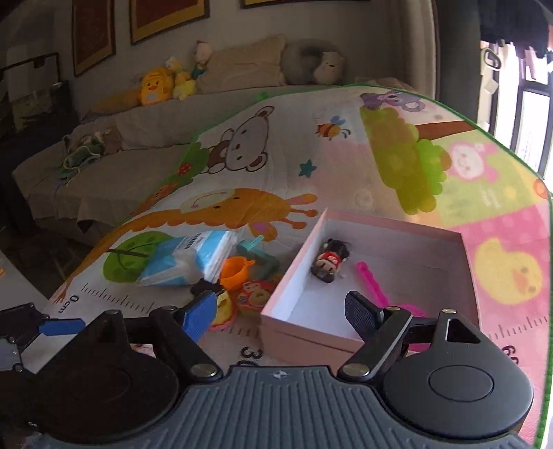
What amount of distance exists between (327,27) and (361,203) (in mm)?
1133

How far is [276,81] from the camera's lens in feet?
3.556

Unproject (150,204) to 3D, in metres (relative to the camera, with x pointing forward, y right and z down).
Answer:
(0.727, -0.399, -0.088)

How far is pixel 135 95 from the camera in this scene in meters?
1.371

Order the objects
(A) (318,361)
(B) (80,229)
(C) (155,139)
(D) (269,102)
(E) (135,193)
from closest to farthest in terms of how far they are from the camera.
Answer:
(A) (318,361)
(D) (269,102)
(E) (135,193)
(B) (80,229)
(C) (155,139)

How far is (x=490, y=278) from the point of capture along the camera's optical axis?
0.270 metres

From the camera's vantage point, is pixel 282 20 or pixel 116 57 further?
pixel 116 57

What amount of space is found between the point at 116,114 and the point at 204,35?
0.807 metres

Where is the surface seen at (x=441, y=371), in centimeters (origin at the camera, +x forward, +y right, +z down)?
(5.0, 4.2, 3.6)

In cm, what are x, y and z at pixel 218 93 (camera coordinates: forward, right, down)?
(115.2, -31.3, -71.0)

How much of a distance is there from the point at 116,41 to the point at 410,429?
2359mm

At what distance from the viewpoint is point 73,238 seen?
1169mm

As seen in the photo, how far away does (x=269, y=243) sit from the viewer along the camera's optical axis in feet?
1.321

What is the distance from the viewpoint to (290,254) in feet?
1.244

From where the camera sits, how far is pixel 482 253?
0.302 m

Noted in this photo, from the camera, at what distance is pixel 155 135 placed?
1.381 meters

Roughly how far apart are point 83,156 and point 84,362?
1.772 m

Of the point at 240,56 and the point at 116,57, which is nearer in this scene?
the point at 240,56

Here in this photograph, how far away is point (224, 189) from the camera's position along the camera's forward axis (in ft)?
2.058

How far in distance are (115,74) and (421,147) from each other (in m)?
2.160

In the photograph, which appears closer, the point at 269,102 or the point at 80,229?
the point at 269,102

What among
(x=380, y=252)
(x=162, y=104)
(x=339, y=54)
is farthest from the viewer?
(x=162, y=104)

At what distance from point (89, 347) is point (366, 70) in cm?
141.1
